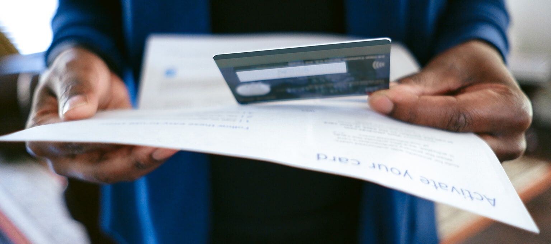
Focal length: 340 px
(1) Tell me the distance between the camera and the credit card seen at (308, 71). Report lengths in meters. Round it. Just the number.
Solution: 0.17
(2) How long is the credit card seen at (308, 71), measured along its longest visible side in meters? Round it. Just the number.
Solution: 0.08
